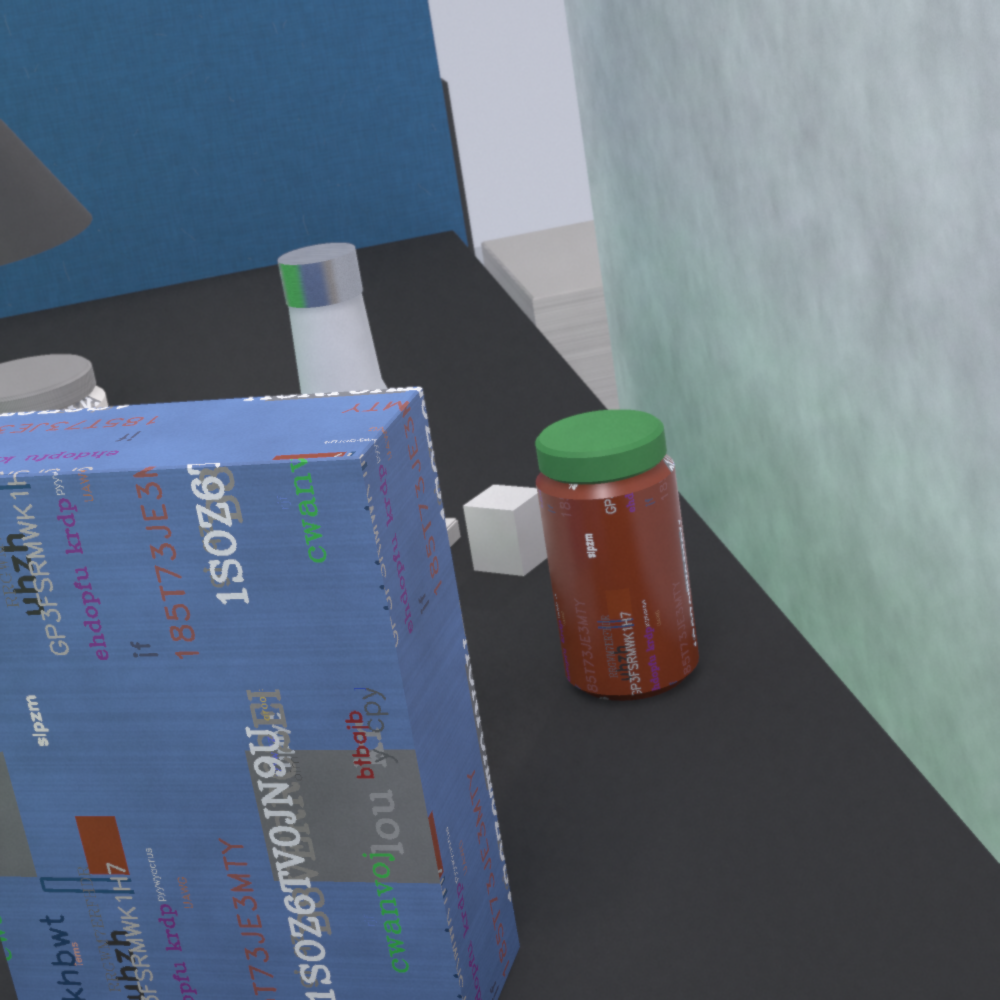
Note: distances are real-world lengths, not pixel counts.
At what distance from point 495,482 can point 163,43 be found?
2.378ft

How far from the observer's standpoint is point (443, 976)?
629mm

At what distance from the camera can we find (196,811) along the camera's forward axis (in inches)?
24.76

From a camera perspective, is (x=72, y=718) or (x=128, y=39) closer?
(x=72, y=718)

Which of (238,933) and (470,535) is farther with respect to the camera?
(470,535)

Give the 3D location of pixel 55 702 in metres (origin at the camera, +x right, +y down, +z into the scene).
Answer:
(-0.144, 0.066, 0.627)

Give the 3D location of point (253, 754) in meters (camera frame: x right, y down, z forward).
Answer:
(-0.078, 0.081, 0.614)

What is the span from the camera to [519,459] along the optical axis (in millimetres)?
1177

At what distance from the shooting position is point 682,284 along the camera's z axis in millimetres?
1546

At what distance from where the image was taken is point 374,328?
1.509 meters

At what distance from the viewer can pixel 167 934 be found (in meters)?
0.652

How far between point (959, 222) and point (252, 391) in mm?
600

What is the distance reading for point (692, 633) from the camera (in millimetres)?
864

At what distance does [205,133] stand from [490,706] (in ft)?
3.197

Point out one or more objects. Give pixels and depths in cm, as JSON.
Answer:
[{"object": "jar", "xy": [616, 554], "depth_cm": 82.8}]

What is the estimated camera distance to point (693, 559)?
0.995m

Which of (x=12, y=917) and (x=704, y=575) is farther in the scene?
(x=704, y=575)

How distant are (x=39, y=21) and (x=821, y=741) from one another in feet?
3.710
